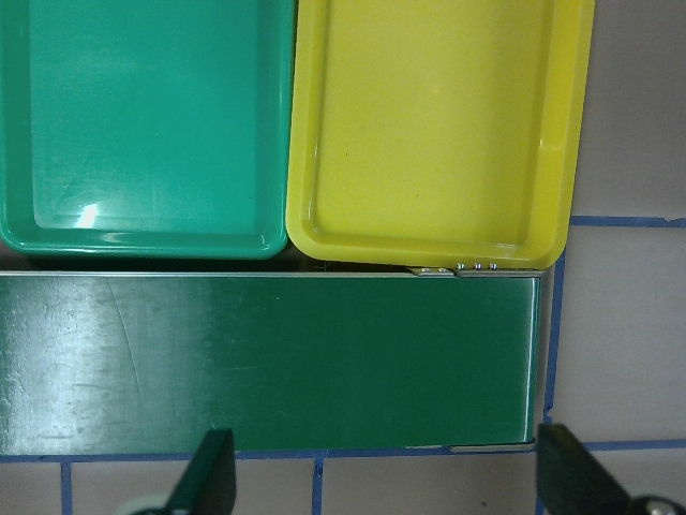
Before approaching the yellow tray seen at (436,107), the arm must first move 73 millimeters to the right and 164 millimeters up.
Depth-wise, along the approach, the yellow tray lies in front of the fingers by 331 millimeters.
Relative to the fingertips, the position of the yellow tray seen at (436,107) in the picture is higher.
